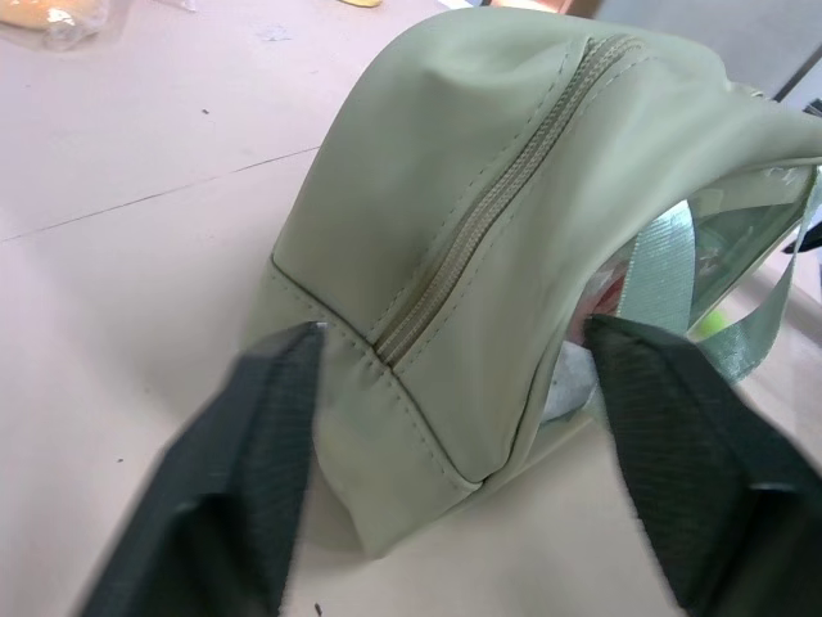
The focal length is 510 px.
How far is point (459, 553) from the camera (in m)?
0.181
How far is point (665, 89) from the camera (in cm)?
11.5
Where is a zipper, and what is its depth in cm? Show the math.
Pixel: (600, 54)
Endpoints: (377, 353), (622, 35)
Size in pixels = √((622 - 377)² + (353 - 35)²) = 401 px
Actual size ≈ 9.3 cm
Depth = focal length × actual size / size in pixels = 510 × 9.3 / 401 = 11.8 cm
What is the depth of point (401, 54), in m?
0.115
